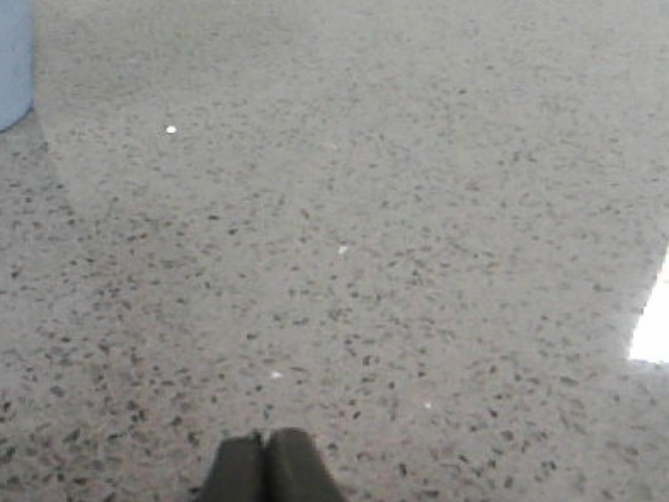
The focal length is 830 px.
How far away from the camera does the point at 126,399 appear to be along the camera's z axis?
6.37 inches

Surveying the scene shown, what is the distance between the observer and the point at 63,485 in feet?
0.47

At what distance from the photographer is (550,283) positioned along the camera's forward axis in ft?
0.66

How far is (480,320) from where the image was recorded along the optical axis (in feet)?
0.62

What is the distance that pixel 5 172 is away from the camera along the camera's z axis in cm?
22.9

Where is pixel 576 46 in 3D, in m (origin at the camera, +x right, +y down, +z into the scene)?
(0.089, -0.075, 0.320)

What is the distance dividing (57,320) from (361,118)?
0.12 meters

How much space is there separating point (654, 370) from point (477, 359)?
3.6cm

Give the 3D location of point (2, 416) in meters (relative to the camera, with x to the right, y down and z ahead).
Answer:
(-0.064, 0.032, 0.156)

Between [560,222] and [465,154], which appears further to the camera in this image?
[465,154]

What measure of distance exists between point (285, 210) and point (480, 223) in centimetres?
5.1

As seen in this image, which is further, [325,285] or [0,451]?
[325,285]

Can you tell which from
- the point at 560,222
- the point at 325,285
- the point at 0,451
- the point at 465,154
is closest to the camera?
the point at 0,451

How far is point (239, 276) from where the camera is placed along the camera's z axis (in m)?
0.20

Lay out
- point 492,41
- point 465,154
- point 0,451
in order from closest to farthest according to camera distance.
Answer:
1. point 0,451
2. point 465,154
3. point 492,41

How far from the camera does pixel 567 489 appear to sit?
0.15 metres

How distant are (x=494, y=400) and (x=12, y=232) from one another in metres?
0.12

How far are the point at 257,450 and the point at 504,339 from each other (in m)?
0.09

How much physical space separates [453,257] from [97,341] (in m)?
0.09

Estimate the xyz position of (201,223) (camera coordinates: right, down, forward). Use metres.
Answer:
(-0.034, -0.007, 0.213)

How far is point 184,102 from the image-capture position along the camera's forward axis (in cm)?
26.9

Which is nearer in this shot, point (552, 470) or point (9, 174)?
point (552, 470)

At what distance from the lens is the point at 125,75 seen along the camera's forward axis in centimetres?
28.4
